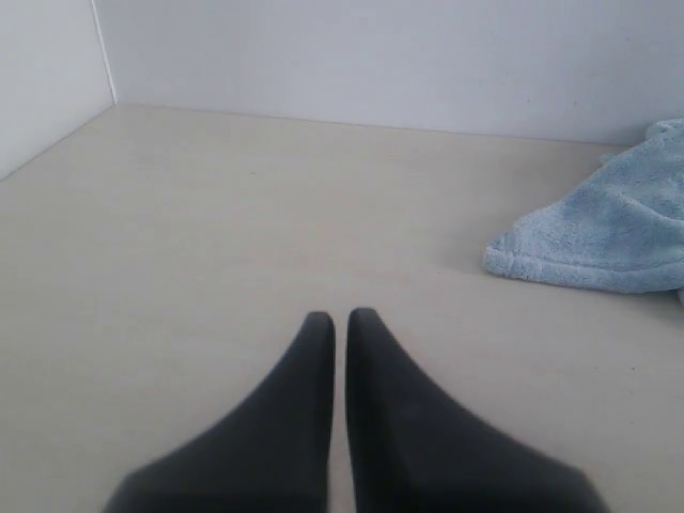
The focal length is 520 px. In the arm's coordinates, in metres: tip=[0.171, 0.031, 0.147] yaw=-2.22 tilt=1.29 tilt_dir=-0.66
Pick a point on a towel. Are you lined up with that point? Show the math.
Towel: pixel (604, 229)
Where the gripper would land, going straight down: below the picture
Error right in the picture ≈ 0.230 m
Error up in the picture ≈ 0.290 m
Picture right, in the arm's axes = (cos(yaw), sin(yaw)) = (cos(-2.22), sin(-2.22)) = (-0.605, -0.797)
Picture up, in the arm's axes = (-sin(yaw), cos(yaw)) = (0.797, -0.605)
Move = error right × picture right + error up × picture up = 0.230 × (-0.605, -0.797) + 0.290 × (0.797, -0.605) = (0.092, -0.359) m
Goal = tip + move = (0.171, 0.031) + (0.092, -0.359) = (0.263, -0.328) m
Distance to move = √(0.092² + (-0.359)²) = 0.371 m
Lined up (within 0.02 m)? 0.371 ≥ 0.02, so no
